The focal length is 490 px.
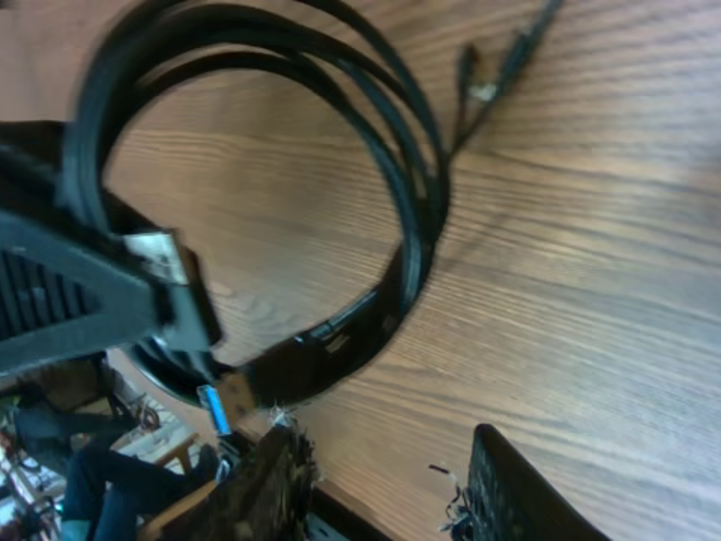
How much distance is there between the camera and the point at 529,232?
0.277 meters

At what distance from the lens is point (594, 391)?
27.6 centimetres

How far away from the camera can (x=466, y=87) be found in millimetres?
279

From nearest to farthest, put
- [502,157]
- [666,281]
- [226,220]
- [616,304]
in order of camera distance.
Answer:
[666,281] < [616,304] < [502,157] < [226,220]

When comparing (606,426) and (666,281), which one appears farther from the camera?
(606,426)

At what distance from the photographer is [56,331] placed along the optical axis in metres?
0.121

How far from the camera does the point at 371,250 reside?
0.369m

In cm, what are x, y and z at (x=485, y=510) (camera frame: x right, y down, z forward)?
(2.1, 4.0, 8.0)

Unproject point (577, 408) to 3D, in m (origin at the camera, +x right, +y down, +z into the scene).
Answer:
(0.132, 0.083, 0.286)

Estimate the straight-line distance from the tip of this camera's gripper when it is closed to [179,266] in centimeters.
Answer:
6.1

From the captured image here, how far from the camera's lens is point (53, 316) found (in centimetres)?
12.3

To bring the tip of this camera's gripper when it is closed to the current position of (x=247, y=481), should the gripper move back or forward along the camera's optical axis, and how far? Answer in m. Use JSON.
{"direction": "back", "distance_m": 0.025}

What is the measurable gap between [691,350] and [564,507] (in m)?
0.221

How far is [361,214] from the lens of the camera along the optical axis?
14.43 inches

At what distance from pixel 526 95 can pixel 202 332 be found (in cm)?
21.7

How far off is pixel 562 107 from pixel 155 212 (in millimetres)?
507

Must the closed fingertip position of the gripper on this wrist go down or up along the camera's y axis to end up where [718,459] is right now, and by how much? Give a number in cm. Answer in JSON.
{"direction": "down", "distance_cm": 6.3}

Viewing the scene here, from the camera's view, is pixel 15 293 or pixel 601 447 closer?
pixel 15 293

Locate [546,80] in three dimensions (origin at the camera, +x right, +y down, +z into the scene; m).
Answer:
(0.097, -0.099, 0.246)

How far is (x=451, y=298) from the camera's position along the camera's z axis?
32.9 centimetres

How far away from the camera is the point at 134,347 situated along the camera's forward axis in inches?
4.84

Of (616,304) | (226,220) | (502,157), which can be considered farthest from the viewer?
(226,220)

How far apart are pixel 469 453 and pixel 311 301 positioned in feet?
0.603

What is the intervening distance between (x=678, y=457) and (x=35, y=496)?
9.612ft

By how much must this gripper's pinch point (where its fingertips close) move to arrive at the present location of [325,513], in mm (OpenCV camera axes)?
(-41, 209, 397)

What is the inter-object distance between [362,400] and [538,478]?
371 millimetres

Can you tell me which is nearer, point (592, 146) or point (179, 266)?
point (179, 266)
